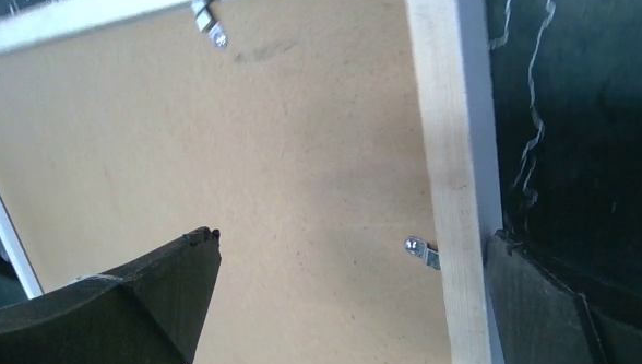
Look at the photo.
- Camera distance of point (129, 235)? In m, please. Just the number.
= 0.318
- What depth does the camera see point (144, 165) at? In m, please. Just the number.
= 0.275
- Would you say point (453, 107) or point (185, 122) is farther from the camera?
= point (185, 122)
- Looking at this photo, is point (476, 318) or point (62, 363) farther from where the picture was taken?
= point (476, 318)
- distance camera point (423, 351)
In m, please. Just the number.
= 0.192
